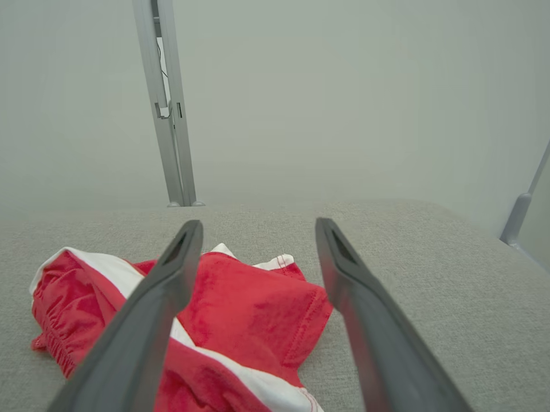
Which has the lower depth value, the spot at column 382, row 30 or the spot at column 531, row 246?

spot at column 382, row 30

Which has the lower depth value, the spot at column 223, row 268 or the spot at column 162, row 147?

spot at column 223, row 268

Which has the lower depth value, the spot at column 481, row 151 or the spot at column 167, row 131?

spot at column 167, row 131

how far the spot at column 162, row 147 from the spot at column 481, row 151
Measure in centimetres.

84.0

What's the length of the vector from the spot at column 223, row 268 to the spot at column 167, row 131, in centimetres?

56.7

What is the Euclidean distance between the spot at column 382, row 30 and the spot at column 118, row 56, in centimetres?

59.3

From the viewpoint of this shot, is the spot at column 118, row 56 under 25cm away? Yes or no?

No.

